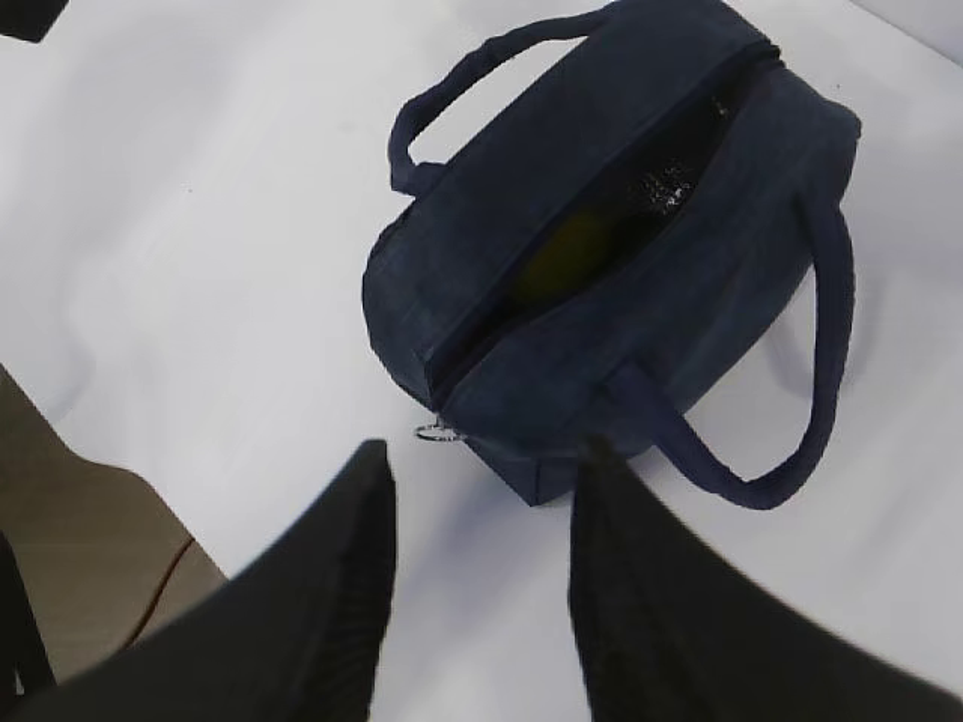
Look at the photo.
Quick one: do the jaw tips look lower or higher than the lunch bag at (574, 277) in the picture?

Lower.

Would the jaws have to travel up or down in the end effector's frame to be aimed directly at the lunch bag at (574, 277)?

Down.

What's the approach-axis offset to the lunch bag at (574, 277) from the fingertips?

Around 17.9 cm.

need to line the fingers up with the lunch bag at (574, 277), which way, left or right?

Right.

